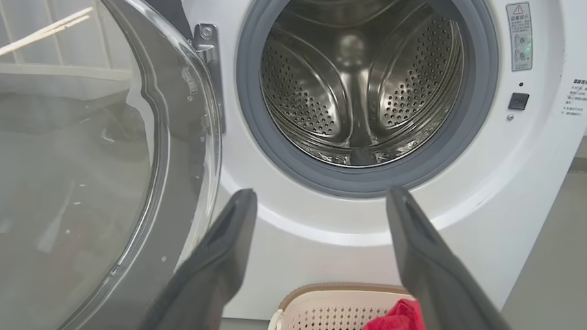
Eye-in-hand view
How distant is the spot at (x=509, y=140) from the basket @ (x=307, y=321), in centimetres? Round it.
43 centimetres.
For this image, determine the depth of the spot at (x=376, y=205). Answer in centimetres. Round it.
53 centimetres.
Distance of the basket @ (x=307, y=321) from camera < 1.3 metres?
Yep.
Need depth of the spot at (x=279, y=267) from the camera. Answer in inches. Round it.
23 inches.
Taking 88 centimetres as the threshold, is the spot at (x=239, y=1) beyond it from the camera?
Nope.
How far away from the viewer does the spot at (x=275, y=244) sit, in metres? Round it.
0.57 metres.
